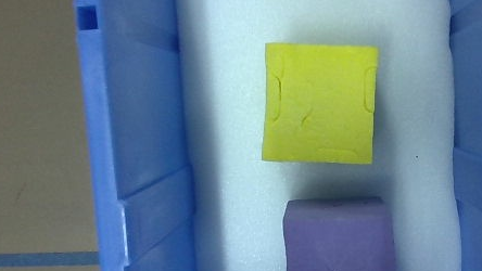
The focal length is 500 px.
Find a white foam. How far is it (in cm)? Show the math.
Location: (223, 213)
Opposite edges: (190, 148), (451, 130)
Size in the image = √((451 - 190)² + (148 - 130)²) = 262 px
True size ≈ 16.9 cm
Depth = focal length × true size / size in the image = 500 × 16.9 / 262 = 32.3 cm
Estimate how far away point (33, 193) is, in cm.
36.7
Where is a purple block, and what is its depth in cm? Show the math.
Location: (339, 262)
Opposite edges: (286, 265), (394, 262)
Size in the image = √((394 - 286)² + (265 - 262)²) = 108 px
True size ≈ 6.0 cm
Depth = focal length × true size / size in the image = 500 × 6.0 / 108 = 27.8 cm
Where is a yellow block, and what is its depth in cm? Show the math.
Location: (318, 102)
Opposite edges: (318, 161), (322, 44)
Size in the image = √((322 - 318)² + (161 - 44)²) = 117 px
True size ≈ 6.4 cm
Depth = focal length × true size / size in the image = 500 × 6.4 / 117 = 27.4 cm
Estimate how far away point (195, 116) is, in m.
0.32
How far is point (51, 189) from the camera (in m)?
0.37
